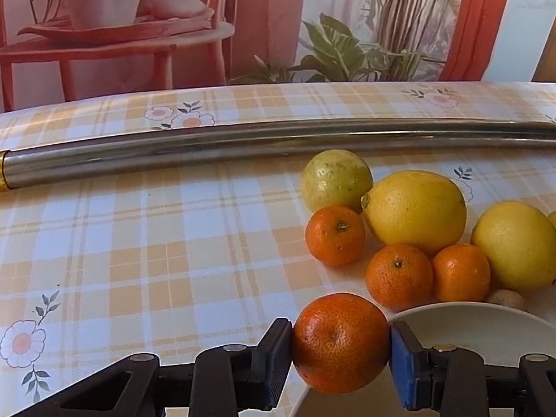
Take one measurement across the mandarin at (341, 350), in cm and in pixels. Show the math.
True size ≈ 3.6 cm
Edge pixels: (341, 293), (341, 394)
Size in the image = 394 - 293 = 101 px
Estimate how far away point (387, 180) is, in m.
0.251
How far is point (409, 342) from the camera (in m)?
0.120
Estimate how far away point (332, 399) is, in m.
0.176
